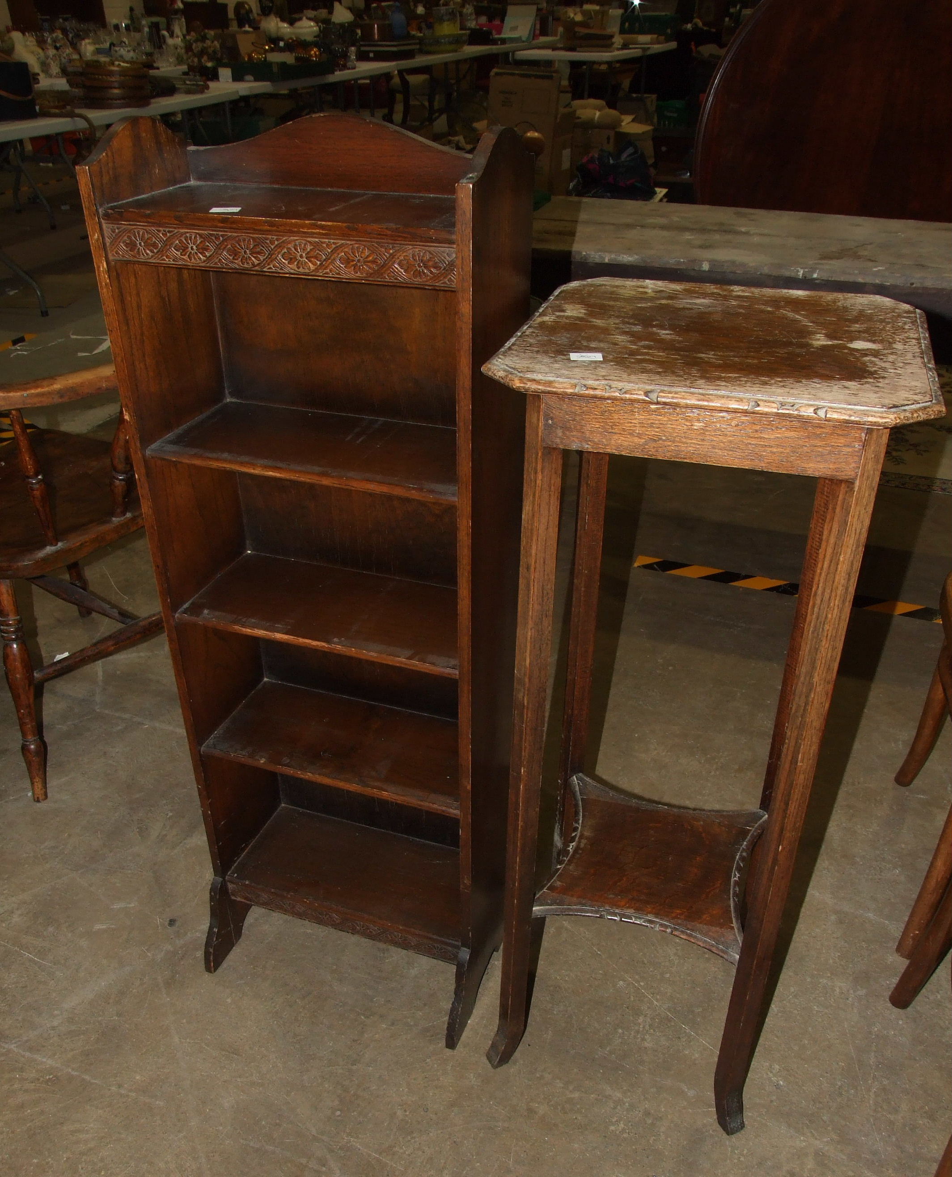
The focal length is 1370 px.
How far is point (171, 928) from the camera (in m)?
1.97
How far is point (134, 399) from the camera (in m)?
1.61
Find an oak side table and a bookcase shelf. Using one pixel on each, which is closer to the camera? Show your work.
Oak side table: at (719, 419), depth: about 138.0 cm
Bookcase shelf: at (332, 510), depth: about 181.2 cm
Depths: 138.0 < 181.2
Answer: oak side table
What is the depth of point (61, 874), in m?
2.05
